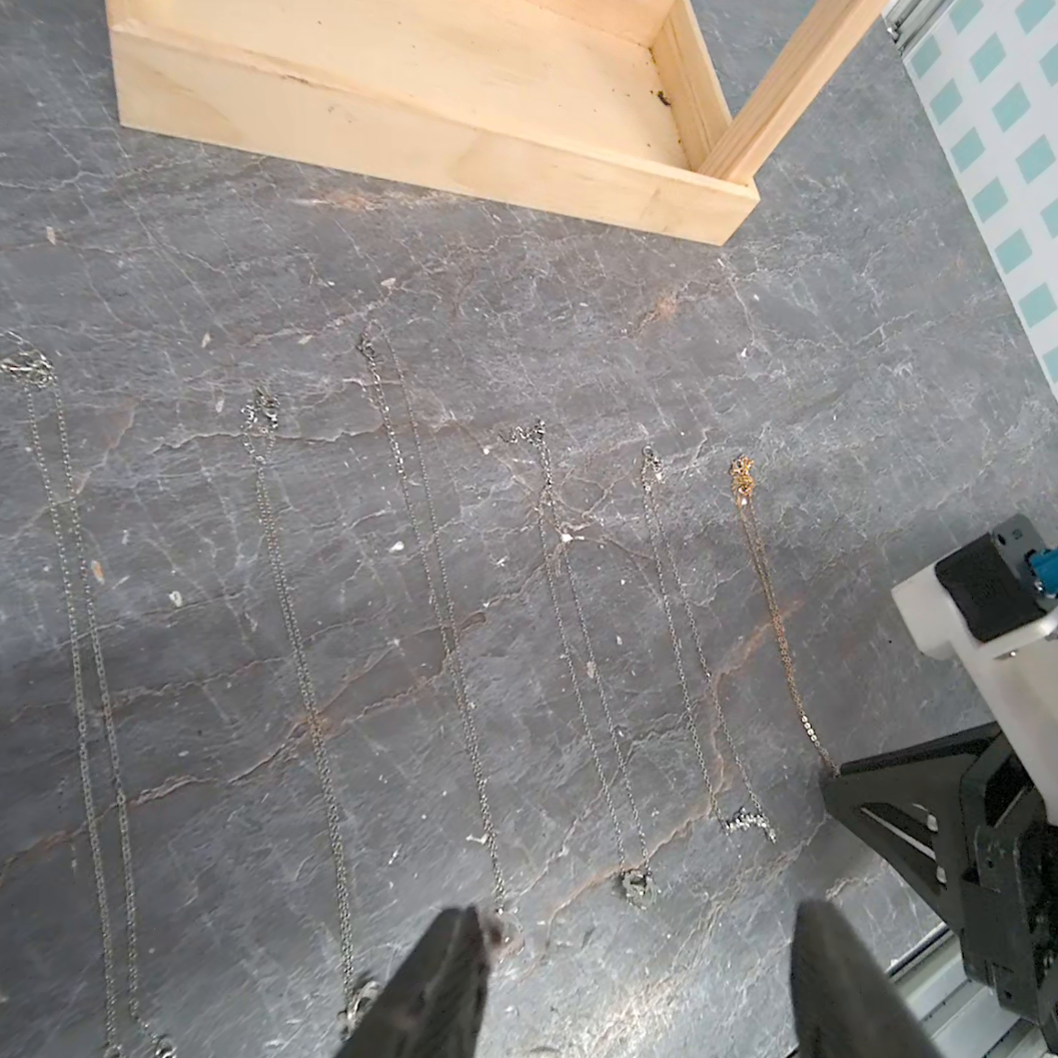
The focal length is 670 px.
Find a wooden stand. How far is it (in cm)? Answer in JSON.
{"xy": [546, 98], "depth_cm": 37.3}
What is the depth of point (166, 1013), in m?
0.18
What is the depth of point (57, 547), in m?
0.20
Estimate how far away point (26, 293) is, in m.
0.22
